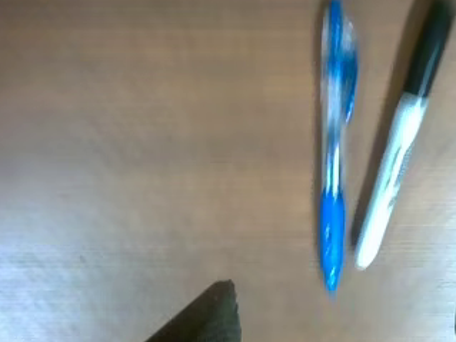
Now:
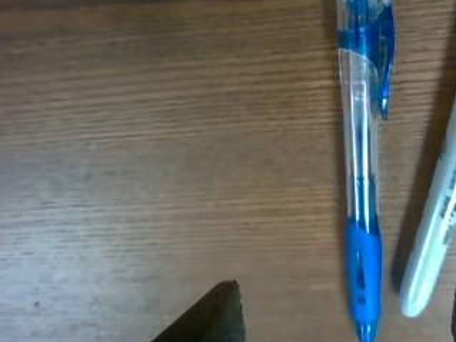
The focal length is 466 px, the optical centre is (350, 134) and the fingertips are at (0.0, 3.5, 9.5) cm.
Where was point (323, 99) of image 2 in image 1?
[308, 107]
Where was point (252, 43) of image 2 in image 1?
[260, 61]
